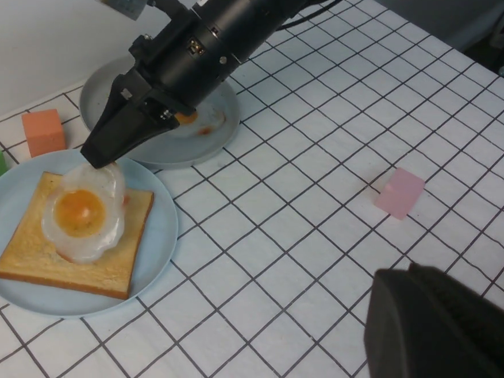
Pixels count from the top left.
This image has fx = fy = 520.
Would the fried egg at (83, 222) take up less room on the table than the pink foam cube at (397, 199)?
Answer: no
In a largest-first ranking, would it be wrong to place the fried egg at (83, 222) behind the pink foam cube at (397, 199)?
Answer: yes
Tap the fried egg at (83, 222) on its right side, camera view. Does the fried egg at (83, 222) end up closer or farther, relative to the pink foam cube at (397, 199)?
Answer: farther
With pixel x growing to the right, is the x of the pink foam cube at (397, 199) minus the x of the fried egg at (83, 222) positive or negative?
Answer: positive
